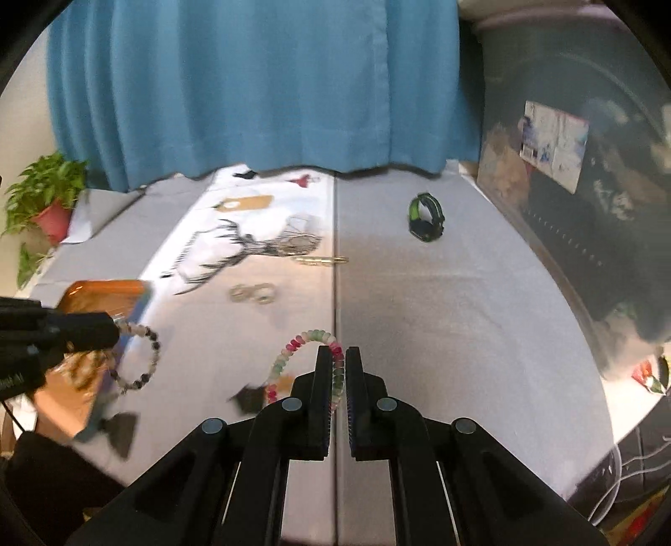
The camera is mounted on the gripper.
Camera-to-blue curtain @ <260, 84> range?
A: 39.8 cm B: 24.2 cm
A: 39.8 cm
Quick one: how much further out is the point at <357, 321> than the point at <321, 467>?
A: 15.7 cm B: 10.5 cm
B: 10.5 cm
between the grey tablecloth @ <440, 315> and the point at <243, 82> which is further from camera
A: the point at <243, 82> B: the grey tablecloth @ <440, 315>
A: the point at <243, 82>
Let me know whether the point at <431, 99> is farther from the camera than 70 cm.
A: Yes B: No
B: No
